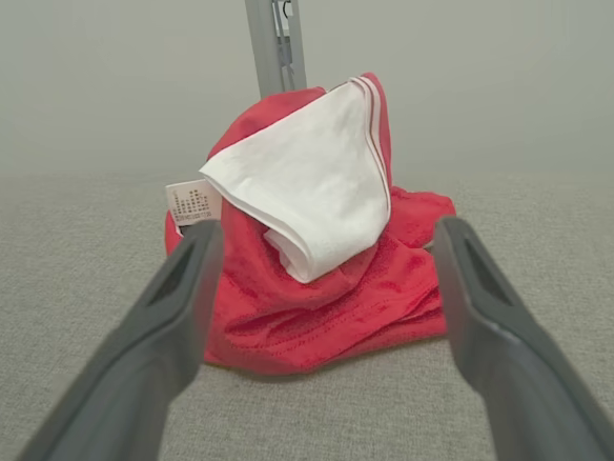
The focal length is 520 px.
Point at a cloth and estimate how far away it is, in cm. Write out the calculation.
Location: (301, 174)
Edge pixels: (282, 118), (355, 252)
Size in the image = √((355 − 282)² + (252 − 118)²) = 153 px
Actual size ≈ 8.0 cm
Distance = focal length × actual size / size in the image = 520 × 8.0 / 153 = 27.2 cm
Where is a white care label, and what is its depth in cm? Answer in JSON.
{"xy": [192, 197], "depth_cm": 29.1}
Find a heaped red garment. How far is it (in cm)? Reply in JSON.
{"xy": [291, 326], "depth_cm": 24.5}
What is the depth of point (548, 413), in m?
0.064
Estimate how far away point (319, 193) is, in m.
0.267
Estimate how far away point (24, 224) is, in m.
0.430
